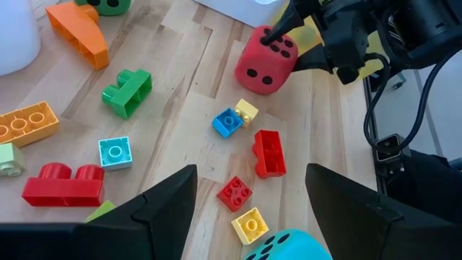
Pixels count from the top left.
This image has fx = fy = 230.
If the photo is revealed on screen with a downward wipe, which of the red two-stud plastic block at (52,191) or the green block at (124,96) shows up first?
the green block

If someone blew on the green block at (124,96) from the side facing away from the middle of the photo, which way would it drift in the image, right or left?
right

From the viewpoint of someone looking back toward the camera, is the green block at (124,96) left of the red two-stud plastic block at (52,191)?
yes

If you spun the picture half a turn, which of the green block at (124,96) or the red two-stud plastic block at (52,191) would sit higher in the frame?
the red two-stud plastic block

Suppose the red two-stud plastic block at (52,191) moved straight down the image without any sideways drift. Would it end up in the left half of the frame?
yes

